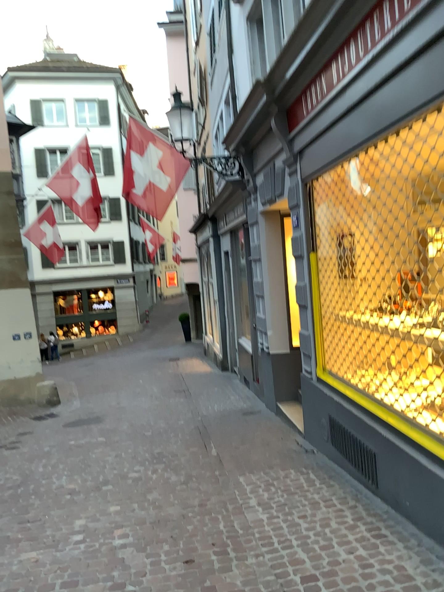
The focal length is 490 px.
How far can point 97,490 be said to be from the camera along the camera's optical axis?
468 cm

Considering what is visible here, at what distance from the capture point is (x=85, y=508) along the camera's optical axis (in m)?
4.25

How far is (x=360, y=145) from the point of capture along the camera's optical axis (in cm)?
373

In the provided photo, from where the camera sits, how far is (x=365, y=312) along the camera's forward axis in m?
4.27

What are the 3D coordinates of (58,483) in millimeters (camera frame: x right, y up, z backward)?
(-1642, -1951, -4965)

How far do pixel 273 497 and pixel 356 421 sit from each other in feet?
3.09

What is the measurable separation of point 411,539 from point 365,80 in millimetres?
3064

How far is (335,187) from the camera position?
4.48 meters

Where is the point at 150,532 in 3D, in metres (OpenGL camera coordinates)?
(-0.53, -1.81, -3.67)

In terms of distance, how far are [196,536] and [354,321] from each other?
2261 mm

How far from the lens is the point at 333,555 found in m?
3.07

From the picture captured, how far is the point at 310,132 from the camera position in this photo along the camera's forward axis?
14.9 ft

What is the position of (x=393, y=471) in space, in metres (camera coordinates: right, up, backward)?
(1.21, -1.29, -3.48)

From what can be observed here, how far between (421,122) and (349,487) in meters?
2.91

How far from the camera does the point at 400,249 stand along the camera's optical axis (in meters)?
3.48

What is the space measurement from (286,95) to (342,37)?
3.89 ft

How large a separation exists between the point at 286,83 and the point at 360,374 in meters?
2.80

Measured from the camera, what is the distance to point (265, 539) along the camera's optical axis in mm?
3396
